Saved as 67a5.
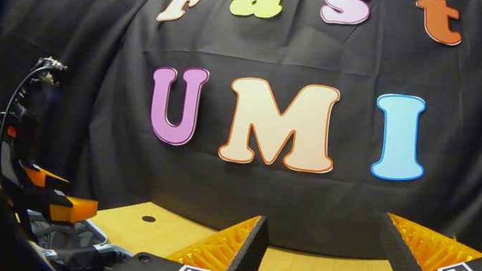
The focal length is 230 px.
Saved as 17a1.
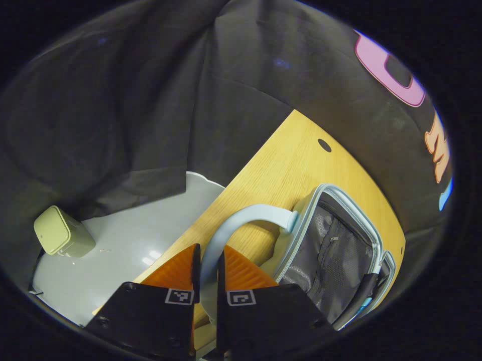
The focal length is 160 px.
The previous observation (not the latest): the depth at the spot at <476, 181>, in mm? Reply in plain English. The camera is 453 millimetres from the spot at <476, 181>.
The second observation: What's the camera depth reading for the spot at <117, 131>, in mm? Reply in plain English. 402 millimetres from the camera.
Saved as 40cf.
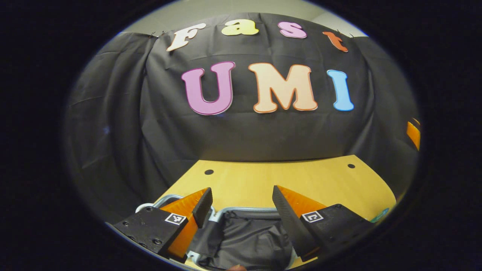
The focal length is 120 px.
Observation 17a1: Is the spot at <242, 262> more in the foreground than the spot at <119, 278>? Yes
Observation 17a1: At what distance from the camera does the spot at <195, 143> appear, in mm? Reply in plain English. About 780 millimetres.
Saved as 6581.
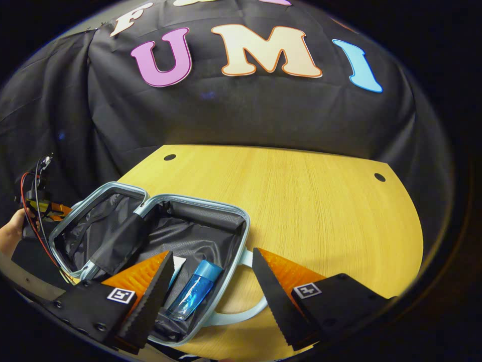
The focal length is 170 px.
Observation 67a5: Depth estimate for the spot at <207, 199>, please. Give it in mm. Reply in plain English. Estimated at 770 millimetres.
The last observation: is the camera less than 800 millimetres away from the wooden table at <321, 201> Yes
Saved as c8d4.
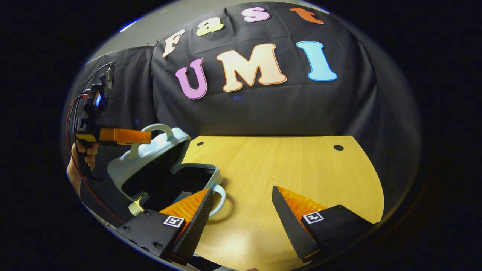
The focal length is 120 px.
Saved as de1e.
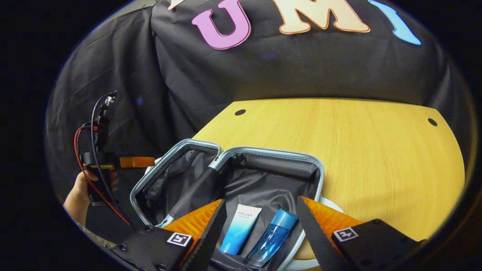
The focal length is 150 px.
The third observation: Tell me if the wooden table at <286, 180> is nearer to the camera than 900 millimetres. Yes
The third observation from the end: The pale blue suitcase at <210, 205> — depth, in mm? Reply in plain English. The pale blue suitcase at <210, 205> sits about 319 millimetres away.
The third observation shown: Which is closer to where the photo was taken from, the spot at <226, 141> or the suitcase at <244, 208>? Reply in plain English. the suitcase at <244, 208>
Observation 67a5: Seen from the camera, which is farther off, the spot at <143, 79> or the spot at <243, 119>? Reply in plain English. The spot at <143, 79> is deeper.
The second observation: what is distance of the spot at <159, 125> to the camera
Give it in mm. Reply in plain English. 534 millimetres, roughly.
